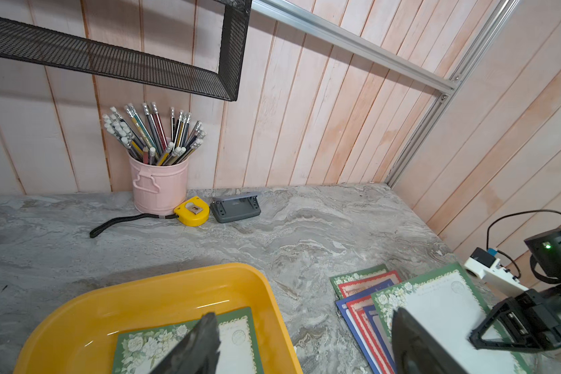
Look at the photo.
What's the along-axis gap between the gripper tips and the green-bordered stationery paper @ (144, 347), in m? 0.107 metres
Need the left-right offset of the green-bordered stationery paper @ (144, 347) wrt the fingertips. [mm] left by 202 millimetres
